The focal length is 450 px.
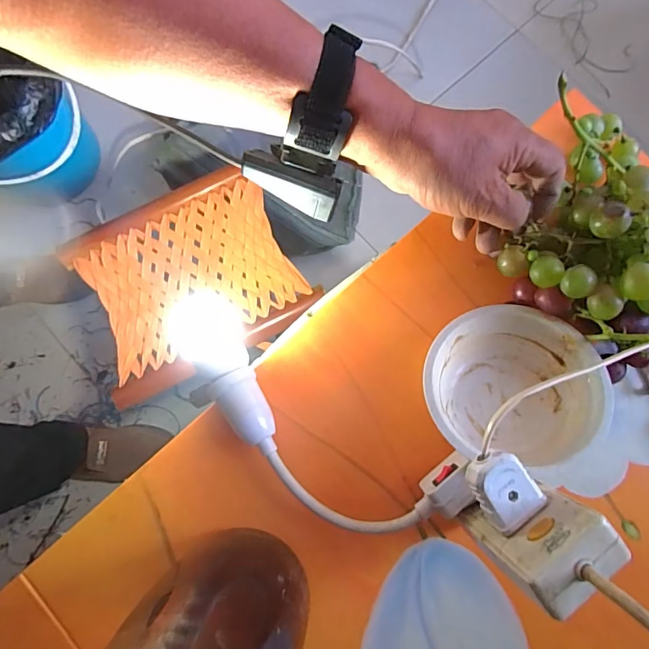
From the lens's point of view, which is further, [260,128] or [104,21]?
[260,128]

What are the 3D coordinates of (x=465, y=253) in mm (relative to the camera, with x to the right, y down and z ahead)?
(120, -59, 373)

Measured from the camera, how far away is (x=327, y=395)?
14.27 inches

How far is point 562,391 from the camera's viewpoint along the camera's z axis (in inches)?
13.06

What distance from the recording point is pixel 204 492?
0.375 meters

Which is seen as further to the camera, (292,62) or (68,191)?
(68,191)

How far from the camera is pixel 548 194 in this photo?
31.3cm

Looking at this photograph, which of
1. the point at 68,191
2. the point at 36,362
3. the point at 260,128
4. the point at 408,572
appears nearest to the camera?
the point at 260,128

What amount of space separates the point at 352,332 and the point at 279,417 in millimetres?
89

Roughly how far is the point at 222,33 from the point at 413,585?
15.01 inches

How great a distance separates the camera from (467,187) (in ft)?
0.941

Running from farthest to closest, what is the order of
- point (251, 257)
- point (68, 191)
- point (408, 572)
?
1. point (68, 191)
2. point (251, 257)
3. point (408, 572)

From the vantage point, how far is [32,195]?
3.453ft

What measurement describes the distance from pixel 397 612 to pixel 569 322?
252mm

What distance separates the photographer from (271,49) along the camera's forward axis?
0.248 m

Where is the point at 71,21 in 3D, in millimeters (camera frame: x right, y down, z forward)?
(-119, -143, 225)

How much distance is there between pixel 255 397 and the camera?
339 mm

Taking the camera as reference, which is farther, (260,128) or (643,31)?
(643,31)

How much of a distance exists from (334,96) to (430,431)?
245 millimetres

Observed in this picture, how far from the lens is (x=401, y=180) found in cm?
30.1

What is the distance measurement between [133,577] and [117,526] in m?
0.040

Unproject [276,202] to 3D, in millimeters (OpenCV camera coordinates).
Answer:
(-87, -226, 848)

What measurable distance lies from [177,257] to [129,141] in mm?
448
